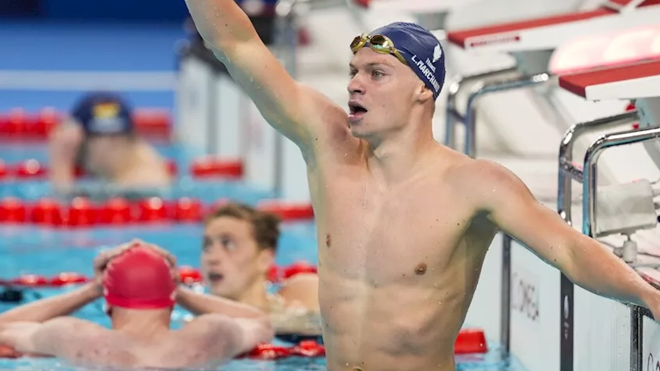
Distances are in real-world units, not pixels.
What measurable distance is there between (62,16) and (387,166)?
110 ft

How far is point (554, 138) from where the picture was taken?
1505 cm

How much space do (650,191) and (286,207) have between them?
8385 mm

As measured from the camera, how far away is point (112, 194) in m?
20.3

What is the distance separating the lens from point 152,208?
742 inches

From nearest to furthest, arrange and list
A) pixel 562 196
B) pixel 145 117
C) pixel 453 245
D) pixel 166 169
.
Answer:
pixel 453 245
pixel 562 196
pixel 166 169
pixel 145 117

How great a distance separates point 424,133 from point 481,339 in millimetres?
3752

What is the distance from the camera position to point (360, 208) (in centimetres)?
871

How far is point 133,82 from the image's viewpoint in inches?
1268

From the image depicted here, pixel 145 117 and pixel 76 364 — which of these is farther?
pixel 145 117

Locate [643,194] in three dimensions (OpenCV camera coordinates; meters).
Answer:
(0.98, 0.03, 10.24)

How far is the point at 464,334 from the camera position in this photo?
12.3 m

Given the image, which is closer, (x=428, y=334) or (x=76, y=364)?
(x=428, y=334)

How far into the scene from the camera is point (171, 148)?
2523 centimetres

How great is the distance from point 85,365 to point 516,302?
174 cm

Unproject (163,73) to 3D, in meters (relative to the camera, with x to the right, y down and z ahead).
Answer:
(-1.73, -1.17, 33.93)

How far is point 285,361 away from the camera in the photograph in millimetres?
12027

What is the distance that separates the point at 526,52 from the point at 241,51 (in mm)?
4856

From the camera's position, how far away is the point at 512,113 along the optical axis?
591 inches

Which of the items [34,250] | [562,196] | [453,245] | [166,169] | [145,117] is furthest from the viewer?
[145,117]

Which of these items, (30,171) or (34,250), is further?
(30,171)

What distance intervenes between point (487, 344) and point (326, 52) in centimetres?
1010

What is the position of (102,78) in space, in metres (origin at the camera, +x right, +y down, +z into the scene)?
(-2.26, -1.06, 32.33)
